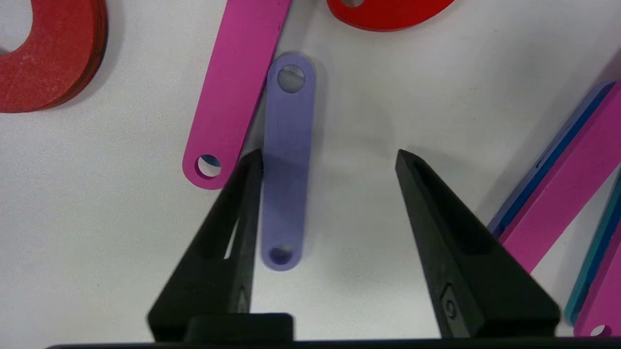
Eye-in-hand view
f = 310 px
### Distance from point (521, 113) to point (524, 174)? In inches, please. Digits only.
1.1

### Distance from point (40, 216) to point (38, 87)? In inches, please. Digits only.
2.2

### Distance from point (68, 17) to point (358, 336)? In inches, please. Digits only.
7.0

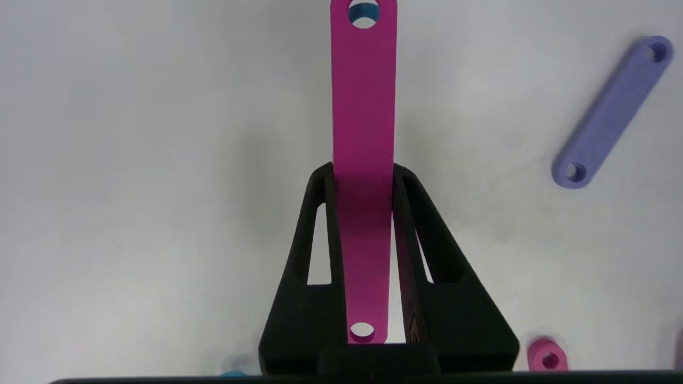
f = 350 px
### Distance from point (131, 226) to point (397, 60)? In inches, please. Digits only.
6.6

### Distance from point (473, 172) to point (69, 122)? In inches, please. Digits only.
8.6

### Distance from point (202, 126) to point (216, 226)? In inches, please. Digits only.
2.1

